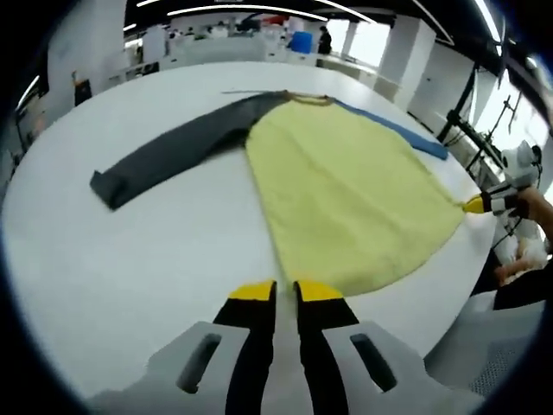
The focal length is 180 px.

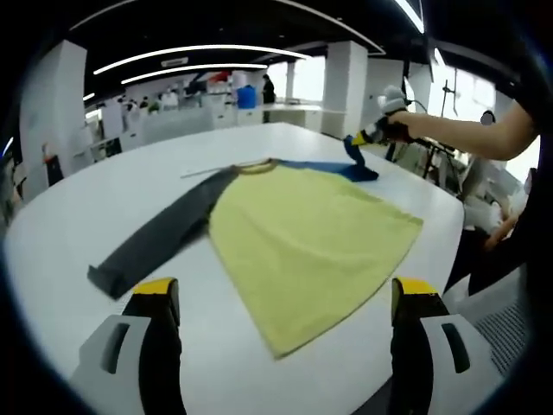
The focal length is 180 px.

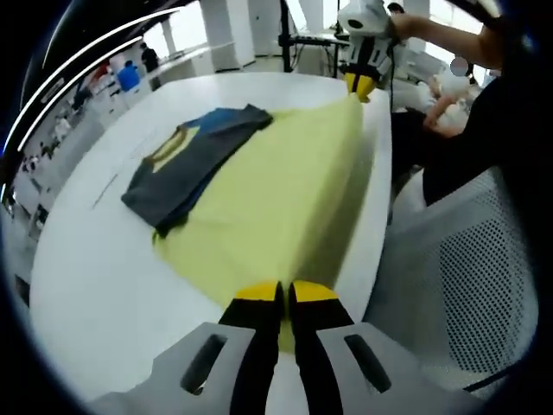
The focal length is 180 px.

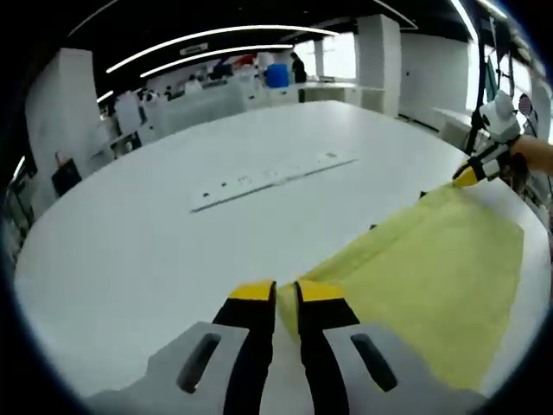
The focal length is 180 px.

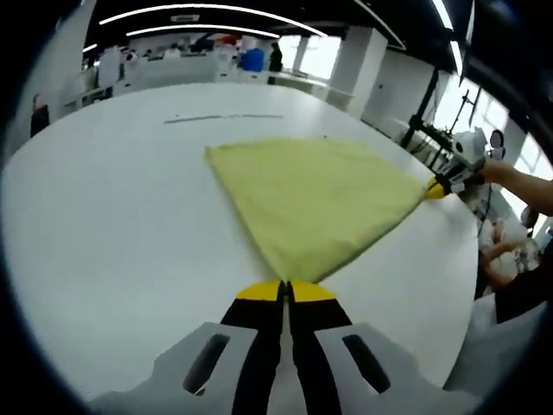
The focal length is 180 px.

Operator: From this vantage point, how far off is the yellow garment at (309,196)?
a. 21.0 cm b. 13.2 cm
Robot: a
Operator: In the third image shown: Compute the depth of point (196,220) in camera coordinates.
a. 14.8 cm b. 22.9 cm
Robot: b
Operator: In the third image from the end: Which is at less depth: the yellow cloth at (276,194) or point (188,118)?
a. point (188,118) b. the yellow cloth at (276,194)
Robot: b
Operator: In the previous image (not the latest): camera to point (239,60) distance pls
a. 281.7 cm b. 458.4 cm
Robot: b
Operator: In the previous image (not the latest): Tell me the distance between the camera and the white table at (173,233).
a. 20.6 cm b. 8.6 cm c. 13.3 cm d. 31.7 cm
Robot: a
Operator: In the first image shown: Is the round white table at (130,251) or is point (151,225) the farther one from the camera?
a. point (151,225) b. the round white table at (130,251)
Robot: a
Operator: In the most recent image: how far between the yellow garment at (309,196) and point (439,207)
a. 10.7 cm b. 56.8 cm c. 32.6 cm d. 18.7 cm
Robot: c
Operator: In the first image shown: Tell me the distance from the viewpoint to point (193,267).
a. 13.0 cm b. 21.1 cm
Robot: a
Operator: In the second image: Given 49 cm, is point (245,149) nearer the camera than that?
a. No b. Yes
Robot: a
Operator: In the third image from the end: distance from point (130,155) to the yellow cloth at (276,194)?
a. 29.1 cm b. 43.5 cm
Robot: b
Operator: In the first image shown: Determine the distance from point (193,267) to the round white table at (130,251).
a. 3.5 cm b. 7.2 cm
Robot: b
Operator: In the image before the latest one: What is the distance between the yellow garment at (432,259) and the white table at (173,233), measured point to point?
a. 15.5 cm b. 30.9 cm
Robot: b
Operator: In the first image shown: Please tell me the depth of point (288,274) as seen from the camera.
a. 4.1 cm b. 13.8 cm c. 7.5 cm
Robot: b
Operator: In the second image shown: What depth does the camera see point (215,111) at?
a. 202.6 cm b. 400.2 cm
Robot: a
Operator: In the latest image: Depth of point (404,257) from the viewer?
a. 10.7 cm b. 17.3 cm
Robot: b
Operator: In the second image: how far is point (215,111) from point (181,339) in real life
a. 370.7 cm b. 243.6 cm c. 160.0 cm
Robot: b
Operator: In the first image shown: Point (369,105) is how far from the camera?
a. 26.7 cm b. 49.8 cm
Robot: b
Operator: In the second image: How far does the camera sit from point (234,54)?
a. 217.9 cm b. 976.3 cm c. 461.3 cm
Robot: c
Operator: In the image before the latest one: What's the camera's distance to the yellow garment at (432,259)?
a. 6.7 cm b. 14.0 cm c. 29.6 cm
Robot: b
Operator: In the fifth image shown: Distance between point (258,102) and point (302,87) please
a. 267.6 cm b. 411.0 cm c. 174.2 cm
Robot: a
